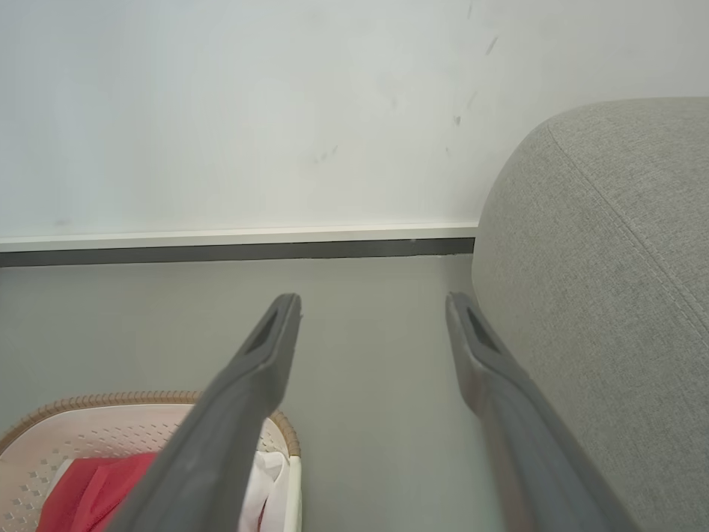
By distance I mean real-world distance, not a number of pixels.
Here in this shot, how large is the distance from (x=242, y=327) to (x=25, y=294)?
42.6 centimetres

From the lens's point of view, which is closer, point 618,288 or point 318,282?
point 618,288

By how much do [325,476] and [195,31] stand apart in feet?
1.821

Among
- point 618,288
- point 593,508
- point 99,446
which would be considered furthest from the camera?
point 99,446

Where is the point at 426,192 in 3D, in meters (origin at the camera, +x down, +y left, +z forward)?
(-0.118, -0.116, 0.585)

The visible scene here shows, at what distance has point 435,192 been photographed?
0.584 metres

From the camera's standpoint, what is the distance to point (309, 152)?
555 mm

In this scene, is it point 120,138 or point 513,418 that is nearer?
point 513,418

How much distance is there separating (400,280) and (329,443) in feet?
0.965

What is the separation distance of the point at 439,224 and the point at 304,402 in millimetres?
361

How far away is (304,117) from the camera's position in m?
0.523

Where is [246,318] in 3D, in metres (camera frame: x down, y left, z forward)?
(0.085, 0.173, 0.599)

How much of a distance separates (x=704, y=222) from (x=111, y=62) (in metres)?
0.638

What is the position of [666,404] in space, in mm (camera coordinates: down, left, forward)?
(72, -163, 168)

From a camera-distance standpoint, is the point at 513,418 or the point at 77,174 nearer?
the point at 513,418

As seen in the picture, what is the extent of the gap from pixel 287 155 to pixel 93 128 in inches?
10.81

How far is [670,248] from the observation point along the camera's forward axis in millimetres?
201

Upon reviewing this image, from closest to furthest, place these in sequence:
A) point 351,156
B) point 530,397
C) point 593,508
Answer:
point 593,508 < point 530,397 < point 351,156

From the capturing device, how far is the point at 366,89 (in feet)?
1.618

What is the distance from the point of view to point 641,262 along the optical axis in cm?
21.0

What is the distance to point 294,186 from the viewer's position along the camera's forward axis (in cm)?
59.4

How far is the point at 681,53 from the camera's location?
0.425m

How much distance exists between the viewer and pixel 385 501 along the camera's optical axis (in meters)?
0.394
